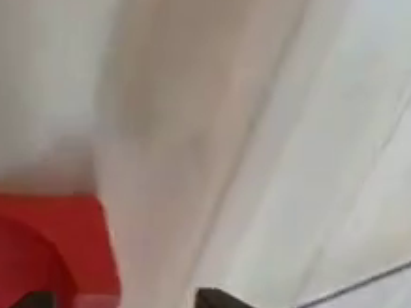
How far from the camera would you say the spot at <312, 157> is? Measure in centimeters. In this image, the depth of the spot at <312, 157> is roughly 14 centimeters.
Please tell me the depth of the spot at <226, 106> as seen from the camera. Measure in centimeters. The depth of the spot at <226, 106> is 13 centimeters.
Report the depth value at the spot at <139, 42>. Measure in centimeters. The spot at <139, 42> lies at roughly 12 centimeters from the camera.
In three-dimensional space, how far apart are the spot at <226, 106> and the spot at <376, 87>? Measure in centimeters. The spot at <226, 106> and the spot at <376, 87> are 3 centimeters apart.
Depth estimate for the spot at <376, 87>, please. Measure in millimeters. Measured from the camera, the spot at <376, 87> is 136 millimeters away.
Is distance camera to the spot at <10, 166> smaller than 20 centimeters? yes
